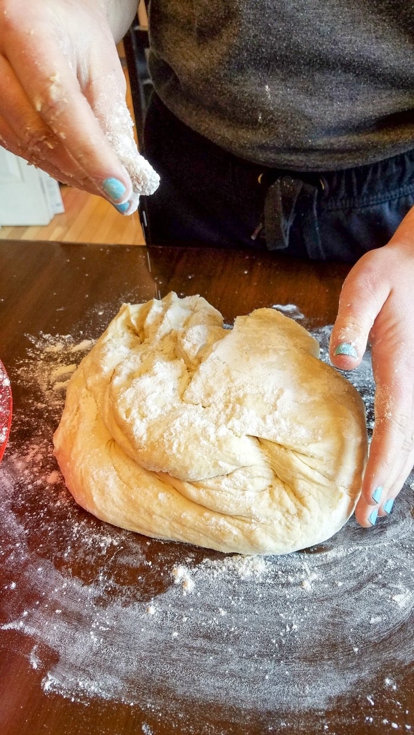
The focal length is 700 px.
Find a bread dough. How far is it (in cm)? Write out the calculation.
Position in the image: (212, 430)
Opposite edges: (67, 392), (362, 467)
Span in the image = √((362 - 67)² + (467 - 392)²) = 304 px
Actual span ≈ 20.8 cm
Distance = focal length × actual span / span in the image = 700 × 20.8 / 304 = 47.9 cm
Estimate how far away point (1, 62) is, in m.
0.412
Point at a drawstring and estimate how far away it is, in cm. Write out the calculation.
Position in the image: (287, 211)
Opposite edges: (284, 176), (308, 254)
Span in the image = √((308 - 284)² + (254 - 176)²) = 82 px
Actual span ≈ 7.2 cm
Distance = focal length × actual span / span in the image = 700 × 7.2 / 82 = 61.5 cm
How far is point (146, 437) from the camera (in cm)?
47.0
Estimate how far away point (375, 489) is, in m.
0.436
